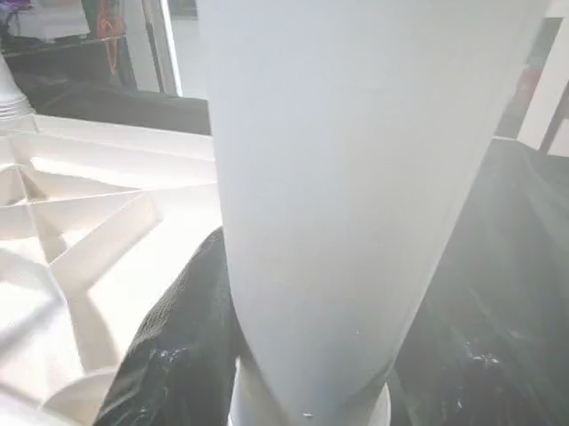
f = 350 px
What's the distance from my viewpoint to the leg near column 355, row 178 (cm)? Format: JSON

{"result_cm": 4.7}

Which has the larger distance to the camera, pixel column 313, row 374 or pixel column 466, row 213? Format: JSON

{"result": "pixel column 466, row 213"}

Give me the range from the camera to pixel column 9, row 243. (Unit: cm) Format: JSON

{"result_cm": 28.8}

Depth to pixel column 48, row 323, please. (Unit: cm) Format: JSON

{"result_cm": 21.6}

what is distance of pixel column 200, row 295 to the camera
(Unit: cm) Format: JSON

{"result_cm": 6.8}

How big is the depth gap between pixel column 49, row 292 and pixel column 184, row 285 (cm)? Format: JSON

{"result_cm": 16.8}

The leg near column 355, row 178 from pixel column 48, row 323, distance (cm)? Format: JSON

{"result_cm": 24.3}

